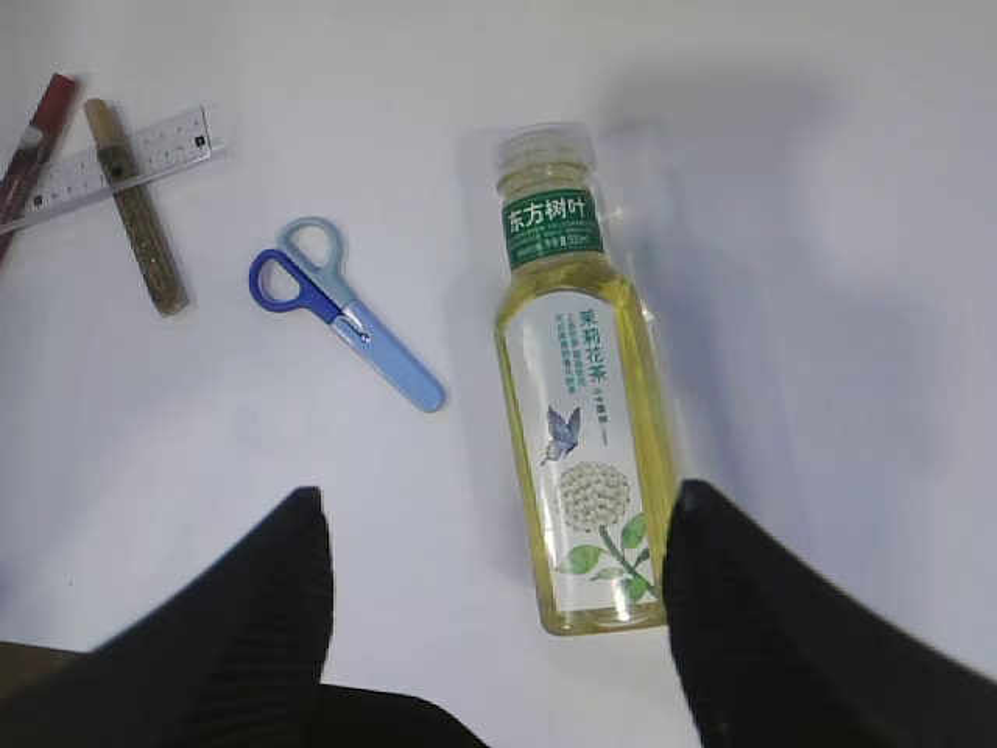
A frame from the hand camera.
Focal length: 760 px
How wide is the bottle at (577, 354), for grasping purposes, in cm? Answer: 6.0
